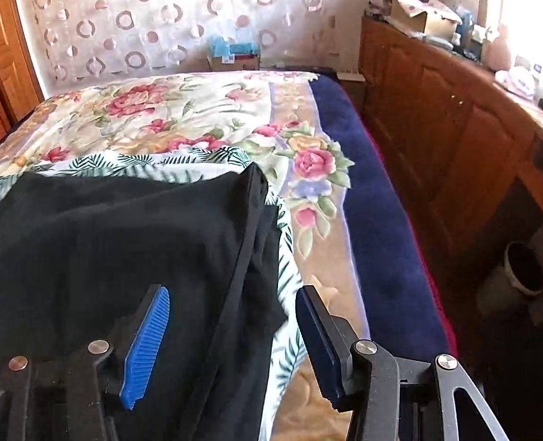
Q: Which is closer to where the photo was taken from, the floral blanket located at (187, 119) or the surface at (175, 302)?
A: The surface at (175, 302).
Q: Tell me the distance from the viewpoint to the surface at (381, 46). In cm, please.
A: Approx. 135.7 centimeters.
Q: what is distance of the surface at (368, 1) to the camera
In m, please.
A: Approx. 1.393 meters.
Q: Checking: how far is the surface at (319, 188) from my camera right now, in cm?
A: Approx. 63.3 centimeters.
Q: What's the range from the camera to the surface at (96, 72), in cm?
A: Approx. 158.5 centimeters.
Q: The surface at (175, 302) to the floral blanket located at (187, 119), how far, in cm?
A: Approx. 83.2 centimeters.
